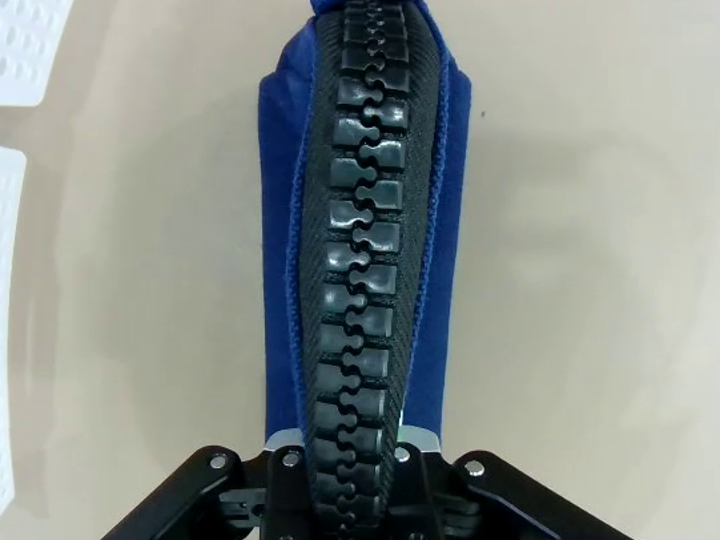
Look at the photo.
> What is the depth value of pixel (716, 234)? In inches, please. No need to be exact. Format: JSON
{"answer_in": 7}
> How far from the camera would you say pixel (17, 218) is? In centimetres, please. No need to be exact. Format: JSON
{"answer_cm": 18}
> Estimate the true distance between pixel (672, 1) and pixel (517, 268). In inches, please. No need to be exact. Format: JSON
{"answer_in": 6}
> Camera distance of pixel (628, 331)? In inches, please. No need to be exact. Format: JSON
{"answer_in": 7}
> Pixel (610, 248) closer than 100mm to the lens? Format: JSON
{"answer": false}
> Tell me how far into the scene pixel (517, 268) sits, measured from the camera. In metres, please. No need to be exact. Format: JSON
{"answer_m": 0.18}
